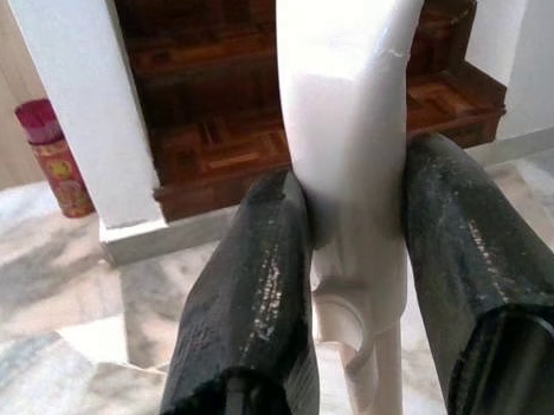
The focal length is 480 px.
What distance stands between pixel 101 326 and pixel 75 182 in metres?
0.41

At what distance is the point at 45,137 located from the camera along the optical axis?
1.17 m

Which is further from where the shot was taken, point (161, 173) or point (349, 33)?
point (161, 173)

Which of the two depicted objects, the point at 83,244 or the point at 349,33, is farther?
the point at 83,244

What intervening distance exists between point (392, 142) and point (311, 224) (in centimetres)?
2.2

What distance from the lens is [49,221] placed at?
4.290 feet

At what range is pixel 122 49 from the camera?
0.90 metres

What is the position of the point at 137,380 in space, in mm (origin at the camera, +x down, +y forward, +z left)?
(319, 916, 255)

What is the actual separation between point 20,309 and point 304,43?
1.17 meters

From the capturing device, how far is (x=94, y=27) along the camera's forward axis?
0.83 meters

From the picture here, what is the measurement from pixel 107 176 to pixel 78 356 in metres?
0.36

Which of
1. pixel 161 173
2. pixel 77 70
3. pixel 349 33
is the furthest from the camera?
pixel 161 173

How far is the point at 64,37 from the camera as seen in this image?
833 mm

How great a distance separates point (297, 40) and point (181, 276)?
106.7cm

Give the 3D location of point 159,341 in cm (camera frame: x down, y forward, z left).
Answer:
(26.4, 97.5, 23.1)

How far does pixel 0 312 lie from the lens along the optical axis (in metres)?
1.07

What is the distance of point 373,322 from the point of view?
10.4cm

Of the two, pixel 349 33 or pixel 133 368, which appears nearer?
pixel 349 33

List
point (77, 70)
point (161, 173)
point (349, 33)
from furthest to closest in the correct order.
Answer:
1. point (161, 173)
2. point (77, 70)
3. point (349, 33)

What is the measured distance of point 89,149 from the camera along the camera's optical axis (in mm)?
958

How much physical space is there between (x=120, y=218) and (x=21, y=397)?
15.10 inches

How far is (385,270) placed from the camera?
9.6 cm

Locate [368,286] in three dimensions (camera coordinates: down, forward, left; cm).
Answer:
(1.6, 9.7, -1.9)
